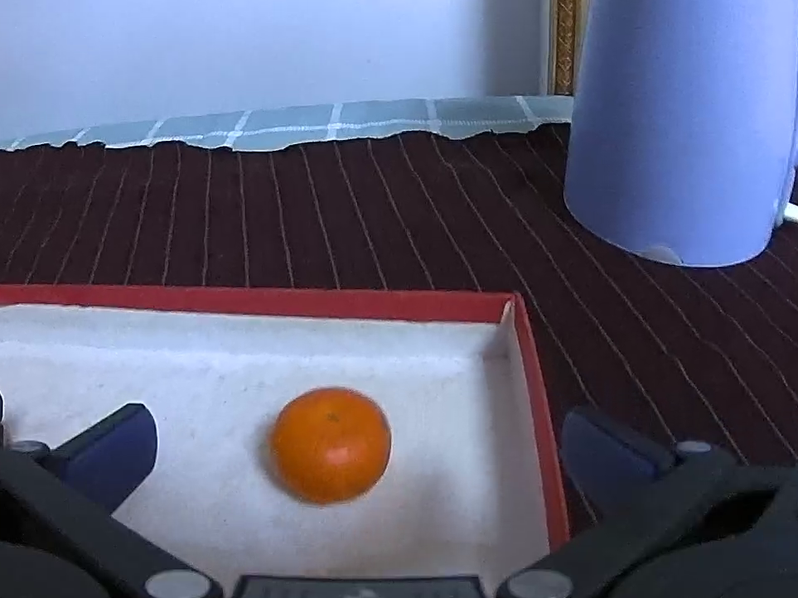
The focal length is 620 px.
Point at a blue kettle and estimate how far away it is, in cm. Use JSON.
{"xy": [694, 131], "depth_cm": 29.1}
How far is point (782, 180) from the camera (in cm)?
30.7
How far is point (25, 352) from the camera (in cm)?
28.6
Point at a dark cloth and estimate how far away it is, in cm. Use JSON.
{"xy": [795, 344], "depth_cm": 25.1}
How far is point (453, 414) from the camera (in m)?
0.241
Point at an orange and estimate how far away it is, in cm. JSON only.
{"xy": [330, 441], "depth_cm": 19.7}
